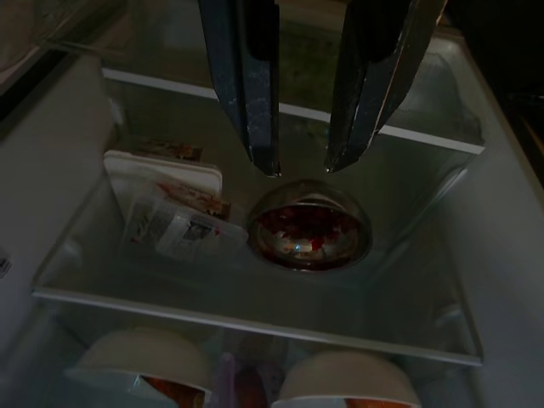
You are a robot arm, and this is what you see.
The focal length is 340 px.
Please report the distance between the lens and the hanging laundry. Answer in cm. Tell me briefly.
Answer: I can't find the hanging laundry in this picture.
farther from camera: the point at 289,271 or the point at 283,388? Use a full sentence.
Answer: Measured from the camera, the farther of the point at 289,271 and the point at 283,388 is the point at 289,271.
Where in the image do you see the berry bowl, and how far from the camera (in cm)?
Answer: 309,232, 50.5 cm
